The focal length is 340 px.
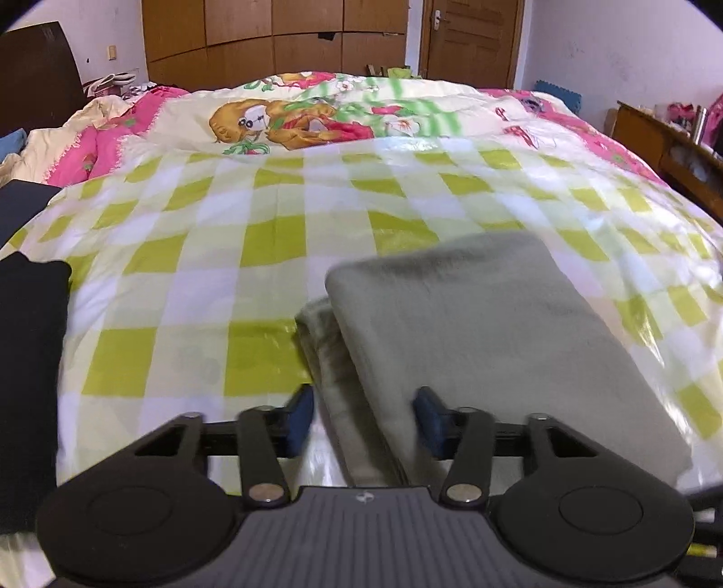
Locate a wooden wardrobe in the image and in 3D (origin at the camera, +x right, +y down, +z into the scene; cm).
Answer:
(280, 35), at (-49.1, -164.4, 144.4)

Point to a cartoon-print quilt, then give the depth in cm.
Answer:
(316, 118), 51.9 cm

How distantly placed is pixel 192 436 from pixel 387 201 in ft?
0.960

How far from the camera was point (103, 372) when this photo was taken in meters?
0.176

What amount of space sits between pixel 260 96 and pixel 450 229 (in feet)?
2.487

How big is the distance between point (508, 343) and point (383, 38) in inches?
86.79

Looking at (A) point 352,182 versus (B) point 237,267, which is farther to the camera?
(A) point 352,182

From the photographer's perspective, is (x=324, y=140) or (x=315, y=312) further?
(x=324, y=140)

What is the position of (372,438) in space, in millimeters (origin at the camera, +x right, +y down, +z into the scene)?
(4, 58, 150)

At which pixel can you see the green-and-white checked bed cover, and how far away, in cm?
(190,289), 22.8 cm

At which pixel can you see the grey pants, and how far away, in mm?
(488,334), 184 mm

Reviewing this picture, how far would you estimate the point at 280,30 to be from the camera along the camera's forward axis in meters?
1.417

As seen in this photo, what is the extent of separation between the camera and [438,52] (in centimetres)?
204.6

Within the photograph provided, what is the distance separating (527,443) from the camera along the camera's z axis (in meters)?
0.083

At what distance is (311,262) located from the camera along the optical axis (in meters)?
0.249

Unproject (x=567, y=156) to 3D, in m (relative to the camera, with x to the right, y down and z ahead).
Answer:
(0.395, -0.304, 0.514)

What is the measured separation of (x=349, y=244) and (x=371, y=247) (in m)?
0.018

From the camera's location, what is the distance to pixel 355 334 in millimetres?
159

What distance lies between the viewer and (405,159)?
42.7 cm

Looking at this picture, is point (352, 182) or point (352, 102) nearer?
point (352, 182)

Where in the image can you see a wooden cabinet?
[654,140]

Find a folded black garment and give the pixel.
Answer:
(27, 362)

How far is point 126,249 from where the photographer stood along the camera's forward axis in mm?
259
